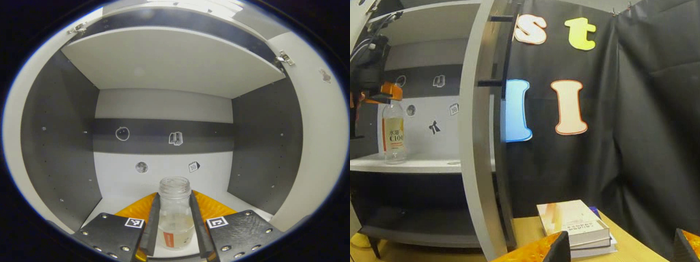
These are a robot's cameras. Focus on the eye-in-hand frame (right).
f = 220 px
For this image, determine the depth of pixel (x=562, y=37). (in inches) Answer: Pixel (x=562, y=37) sits about 45 inches away.
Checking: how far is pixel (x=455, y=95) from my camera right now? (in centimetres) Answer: The depth is 79 centimetres.
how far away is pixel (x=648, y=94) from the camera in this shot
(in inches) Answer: It's roughly 35 inches from the lens.
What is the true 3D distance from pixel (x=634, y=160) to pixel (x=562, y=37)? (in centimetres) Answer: My estimate is 86 centimetres.
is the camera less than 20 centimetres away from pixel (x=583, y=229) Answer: no
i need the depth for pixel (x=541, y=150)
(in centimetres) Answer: About 98 centimetres from the camera.
